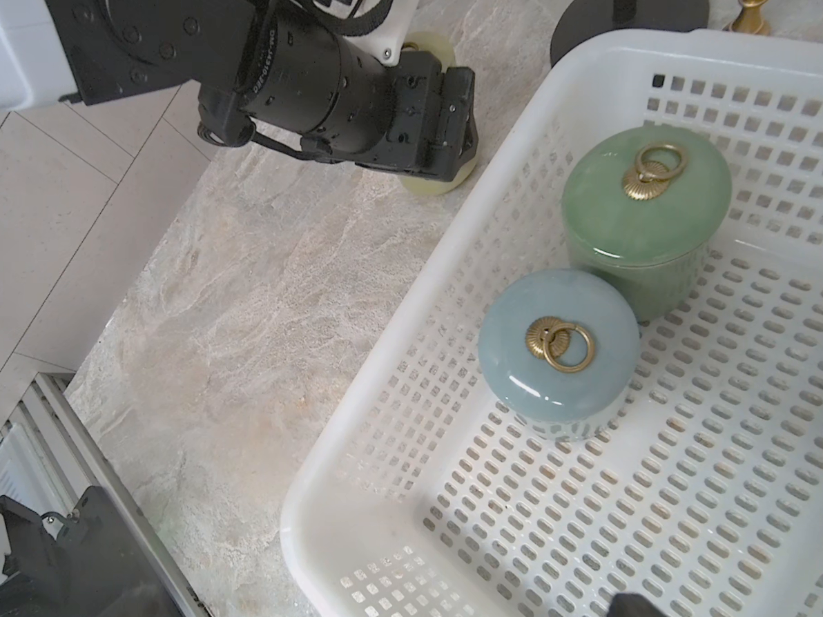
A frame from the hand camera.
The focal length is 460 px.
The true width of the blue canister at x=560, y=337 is 8.3 cm.
